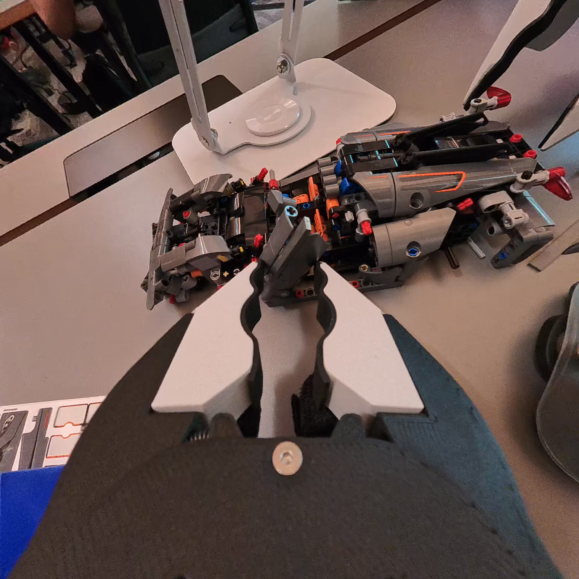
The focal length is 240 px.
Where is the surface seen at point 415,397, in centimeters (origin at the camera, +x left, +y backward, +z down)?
(-3.3, -6.4, 2.9)

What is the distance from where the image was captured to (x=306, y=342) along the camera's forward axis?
0.171 m

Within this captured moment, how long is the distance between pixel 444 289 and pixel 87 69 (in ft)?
7.111

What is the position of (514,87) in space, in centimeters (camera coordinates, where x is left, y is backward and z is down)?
(-21.6, -23.3, -19.4)

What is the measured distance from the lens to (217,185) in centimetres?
18.7

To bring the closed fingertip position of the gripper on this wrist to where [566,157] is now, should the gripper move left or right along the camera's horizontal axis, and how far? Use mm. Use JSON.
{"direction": "right", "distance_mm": 219}

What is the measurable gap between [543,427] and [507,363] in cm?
3.6

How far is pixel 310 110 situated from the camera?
26.6cm

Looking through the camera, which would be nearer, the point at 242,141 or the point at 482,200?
the point at 482,200

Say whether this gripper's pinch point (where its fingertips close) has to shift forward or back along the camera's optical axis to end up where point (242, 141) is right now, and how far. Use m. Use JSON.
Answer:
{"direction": "forward", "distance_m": 0.114}

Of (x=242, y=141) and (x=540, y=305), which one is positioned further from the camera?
(x=242, y=141)

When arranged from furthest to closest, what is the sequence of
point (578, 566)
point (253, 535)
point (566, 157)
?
point (566, 157) → point (578, 566) → point (253, 535)

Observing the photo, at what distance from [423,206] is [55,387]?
0.295 meters

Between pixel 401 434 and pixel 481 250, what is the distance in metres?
0.174

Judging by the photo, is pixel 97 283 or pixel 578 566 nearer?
pixel 578 566

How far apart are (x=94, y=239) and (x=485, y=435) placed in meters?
0.332

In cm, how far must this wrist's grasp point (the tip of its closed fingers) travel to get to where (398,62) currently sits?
31.1

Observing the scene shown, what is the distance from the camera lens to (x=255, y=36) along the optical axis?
384 millimetres

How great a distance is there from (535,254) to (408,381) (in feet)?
0.565

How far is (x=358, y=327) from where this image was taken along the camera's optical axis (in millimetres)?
87

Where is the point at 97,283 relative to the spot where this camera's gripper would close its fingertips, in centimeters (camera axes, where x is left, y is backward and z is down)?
(18.2, -7.8, 1.0)

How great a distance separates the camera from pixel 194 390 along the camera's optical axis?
6.6 cm

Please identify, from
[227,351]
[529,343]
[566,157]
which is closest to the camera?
[227,351]

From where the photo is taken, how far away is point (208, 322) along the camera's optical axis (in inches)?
3.52

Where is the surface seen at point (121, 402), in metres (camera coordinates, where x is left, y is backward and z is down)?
(0.044, -0.063, 0.029)

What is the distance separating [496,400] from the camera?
13.7 centimetres

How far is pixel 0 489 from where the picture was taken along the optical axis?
0.379 ft
